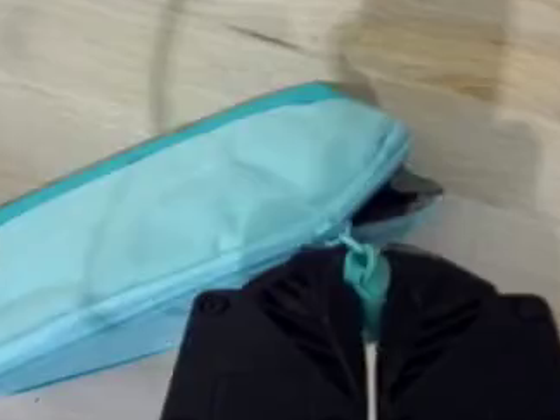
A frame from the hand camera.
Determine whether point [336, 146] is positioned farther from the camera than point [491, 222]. No.
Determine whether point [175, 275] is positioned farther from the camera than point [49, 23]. No.
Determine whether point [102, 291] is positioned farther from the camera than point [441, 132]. No.
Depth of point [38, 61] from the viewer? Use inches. 11.2
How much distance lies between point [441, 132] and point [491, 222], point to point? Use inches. 2.0
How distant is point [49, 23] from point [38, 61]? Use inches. 0.7
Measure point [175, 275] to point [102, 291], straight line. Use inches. 1.3
